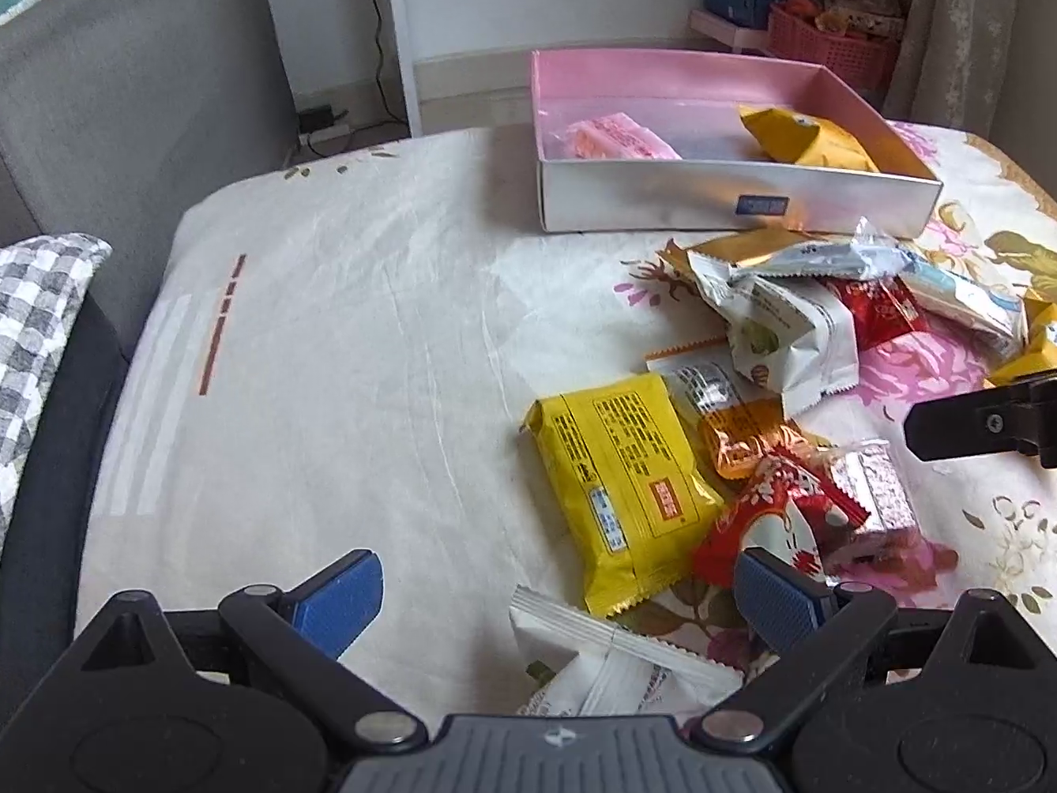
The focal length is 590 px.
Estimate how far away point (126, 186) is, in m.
0.388
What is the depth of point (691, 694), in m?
0.147
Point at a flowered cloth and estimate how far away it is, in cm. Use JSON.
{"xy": [326, 356], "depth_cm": 27.1}
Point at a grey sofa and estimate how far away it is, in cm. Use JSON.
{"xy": [105, 88], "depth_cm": 33.0}
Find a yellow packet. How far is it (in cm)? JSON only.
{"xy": [626, 482], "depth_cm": 20.8}
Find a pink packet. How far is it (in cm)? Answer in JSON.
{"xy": [618, 139], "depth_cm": 33.1}
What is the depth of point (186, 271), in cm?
31.5
